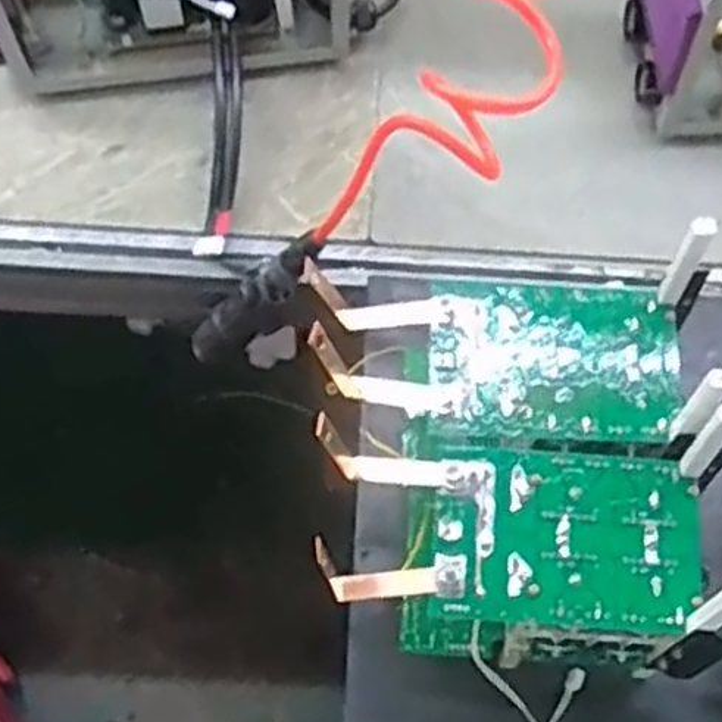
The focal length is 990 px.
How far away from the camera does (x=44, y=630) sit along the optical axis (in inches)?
56.74

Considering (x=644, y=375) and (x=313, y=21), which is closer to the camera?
(x=644, y=375)

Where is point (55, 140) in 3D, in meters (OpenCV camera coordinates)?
(-0.264, -0.187, 0.911)

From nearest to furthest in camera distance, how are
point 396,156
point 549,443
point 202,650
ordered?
point 549,443
point 396,156
point 202,650

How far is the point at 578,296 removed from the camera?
0.67 meters

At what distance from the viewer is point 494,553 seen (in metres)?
0.59

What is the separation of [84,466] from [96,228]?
73.1cm

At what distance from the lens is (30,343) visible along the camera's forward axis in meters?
1.57

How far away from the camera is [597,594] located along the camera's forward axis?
577 mm

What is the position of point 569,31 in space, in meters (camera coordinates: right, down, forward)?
(0.199, -0.307, 0.969)

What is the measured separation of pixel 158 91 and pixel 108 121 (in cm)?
5.1

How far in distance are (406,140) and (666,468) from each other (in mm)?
388

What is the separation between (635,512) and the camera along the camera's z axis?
1.977 ft

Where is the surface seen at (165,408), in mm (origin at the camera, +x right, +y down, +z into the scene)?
(-298, 77, 1549)

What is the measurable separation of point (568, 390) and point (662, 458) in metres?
0.07

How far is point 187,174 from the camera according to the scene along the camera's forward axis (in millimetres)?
894

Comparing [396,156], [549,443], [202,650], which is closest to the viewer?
[549,443]

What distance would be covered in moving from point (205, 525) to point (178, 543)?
0.05 metres

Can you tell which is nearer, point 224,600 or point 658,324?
point 658,324

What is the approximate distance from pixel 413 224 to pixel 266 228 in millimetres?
127

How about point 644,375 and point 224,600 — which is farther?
point 224,600

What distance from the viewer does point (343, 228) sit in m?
0.86

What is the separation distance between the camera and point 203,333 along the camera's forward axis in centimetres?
87.8
